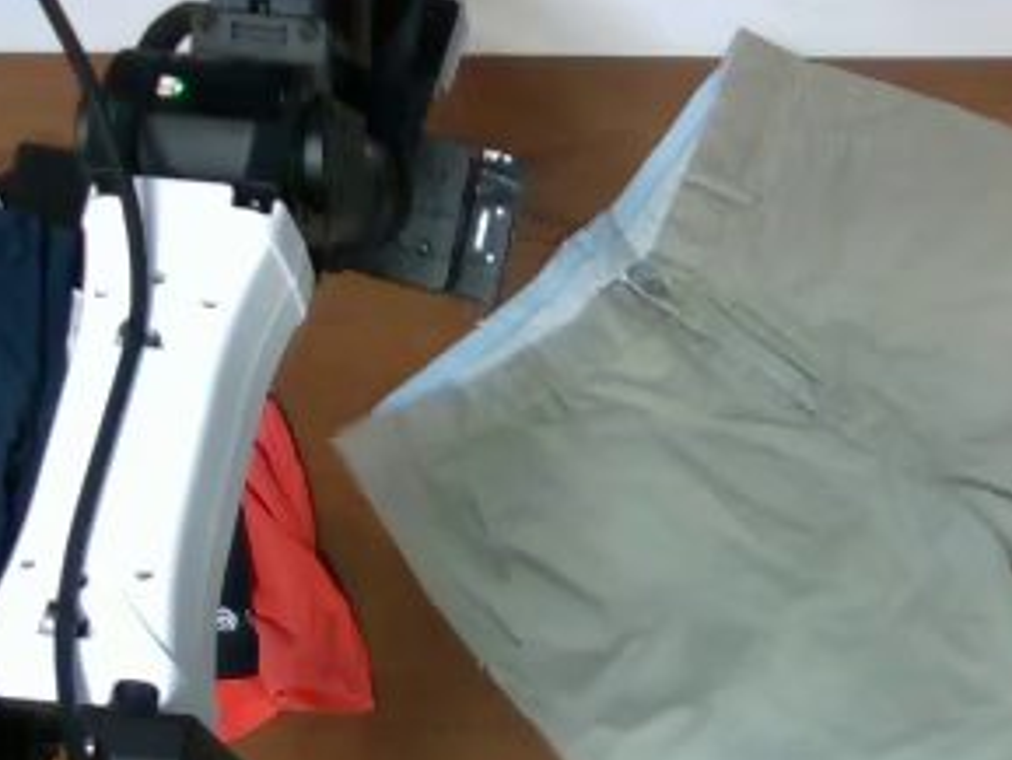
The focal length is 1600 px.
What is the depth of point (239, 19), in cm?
57.9
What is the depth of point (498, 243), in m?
0.73
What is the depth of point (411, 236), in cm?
71.0
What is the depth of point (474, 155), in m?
0.70
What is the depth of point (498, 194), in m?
0.73
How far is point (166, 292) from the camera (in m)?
0.50
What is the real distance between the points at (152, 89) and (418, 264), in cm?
19.1
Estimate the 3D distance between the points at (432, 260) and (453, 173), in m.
0.04
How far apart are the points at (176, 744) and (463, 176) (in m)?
0.35
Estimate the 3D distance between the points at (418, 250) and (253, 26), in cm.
14.6
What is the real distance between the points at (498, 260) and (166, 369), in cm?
26.3
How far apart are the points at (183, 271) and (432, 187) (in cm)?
22.1
